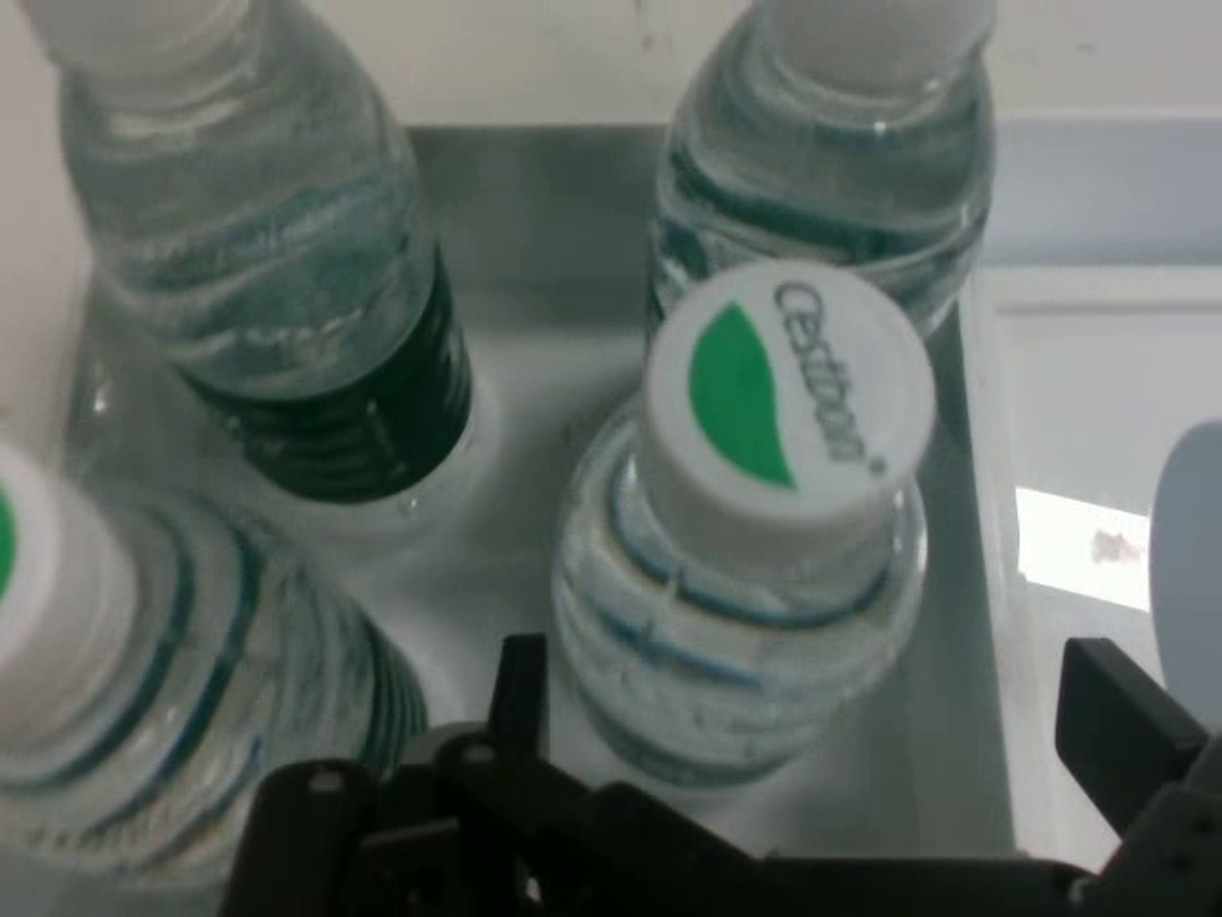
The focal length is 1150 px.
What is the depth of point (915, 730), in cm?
27.8
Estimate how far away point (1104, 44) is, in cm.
35.2
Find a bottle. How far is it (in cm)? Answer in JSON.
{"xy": [180, 660], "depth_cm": 14.7}
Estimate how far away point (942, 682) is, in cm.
26.0
